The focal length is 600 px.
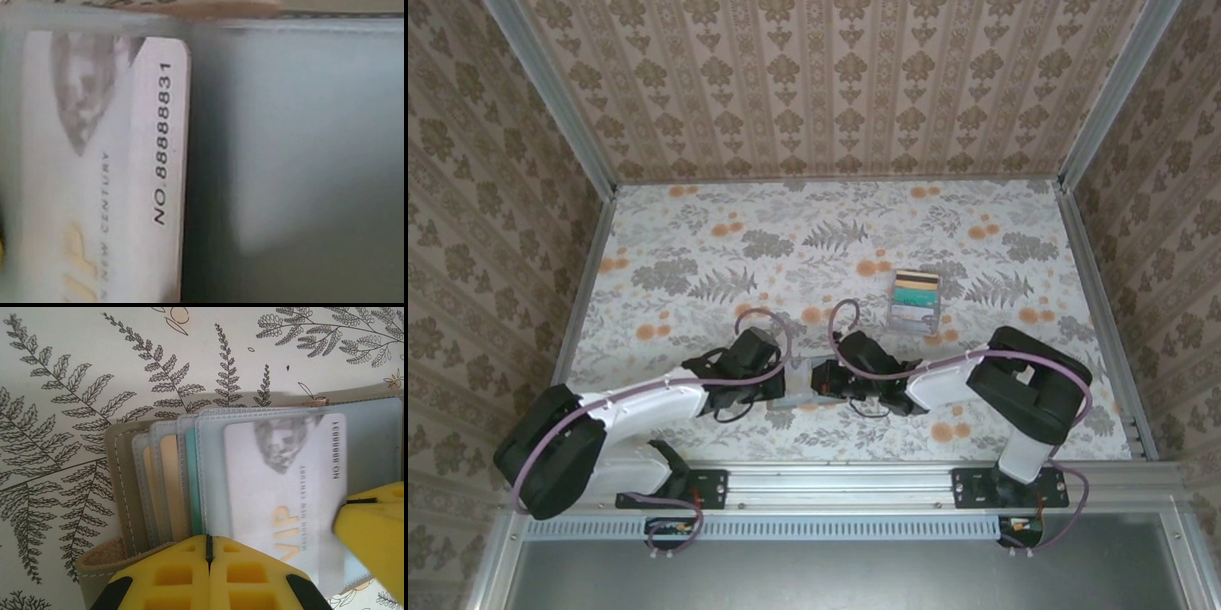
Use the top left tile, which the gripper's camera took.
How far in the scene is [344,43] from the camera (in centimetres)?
8.2

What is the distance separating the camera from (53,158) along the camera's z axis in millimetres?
117

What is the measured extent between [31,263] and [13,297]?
0.013 metres

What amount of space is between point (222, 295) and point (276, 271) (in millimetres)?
12

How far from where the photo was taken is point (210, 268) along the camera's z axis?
99mm

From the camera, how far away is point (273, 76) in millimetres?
88

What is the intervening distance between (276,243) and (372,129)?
22 millimetres

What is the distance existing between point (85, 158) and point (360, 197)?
1.93 inches

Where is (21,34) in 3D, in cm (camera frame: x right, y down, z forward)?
(-3.7, -2.4, 12.2)

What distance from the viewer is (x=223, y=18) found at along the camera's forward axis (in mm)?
100

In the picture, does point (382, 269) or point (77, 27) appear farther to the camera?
point (77, 27)

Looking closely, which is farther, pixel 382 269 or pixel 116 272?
pixel 116 272

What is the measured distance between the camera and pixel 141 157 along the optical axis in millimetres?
94

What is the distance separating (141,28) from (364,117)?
0.039 meters

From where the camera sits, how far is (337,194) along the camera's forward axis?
0.083 meters

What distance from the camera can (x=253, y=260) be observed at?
9.2 centimetres

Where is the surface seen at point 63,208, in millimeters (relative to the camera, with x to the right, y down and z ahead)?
(-27, 11, 115)

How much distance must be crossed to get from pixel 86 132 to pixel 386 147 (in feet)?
0.169

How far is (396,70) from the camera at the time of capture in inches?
3.07

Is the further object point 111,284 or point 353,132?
point 111,284

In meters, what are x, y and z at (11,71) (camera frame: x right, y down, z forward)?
(-0.041, -0.017, 0.126)
